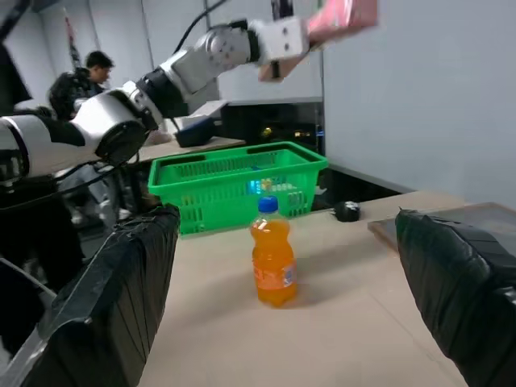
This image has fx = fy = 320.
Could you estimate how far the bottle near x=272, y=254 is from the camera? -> Roughly 41.5 centimeters.
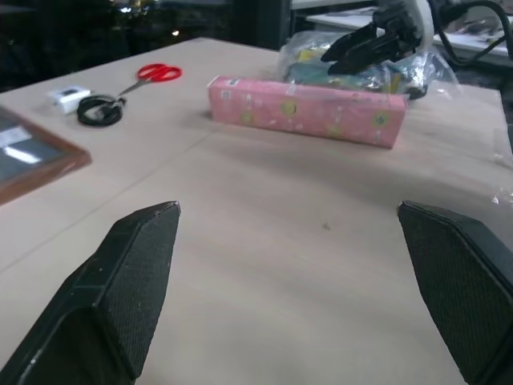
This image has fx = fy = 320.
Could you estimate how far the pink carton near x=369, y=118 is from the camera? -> Roughly 39.5 centimeters.
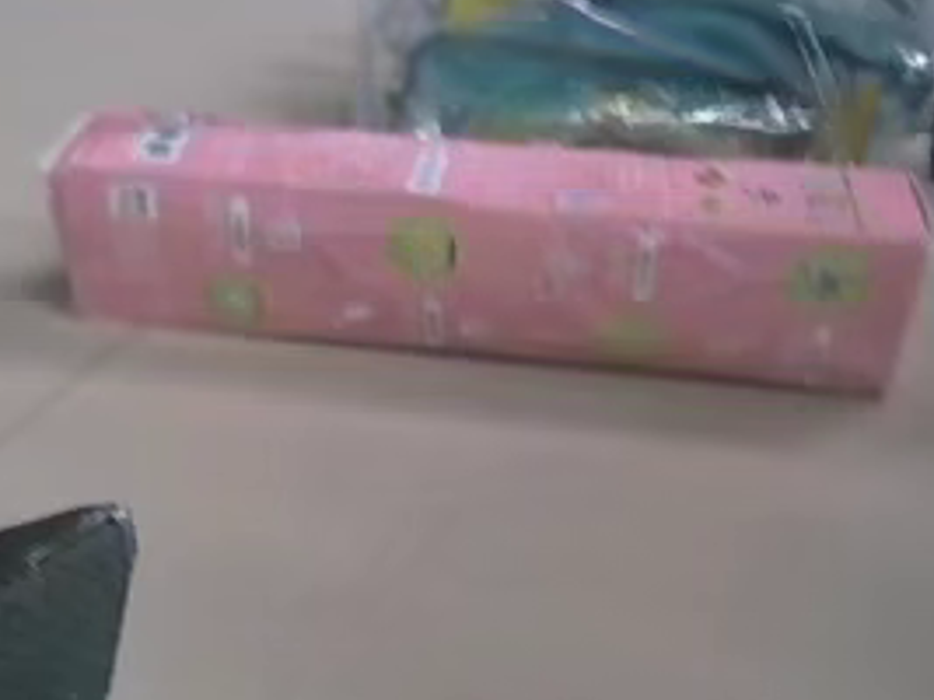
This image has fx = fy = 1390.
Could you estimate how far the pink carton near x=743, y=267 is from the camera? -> Roughly 39.5 centimeters.
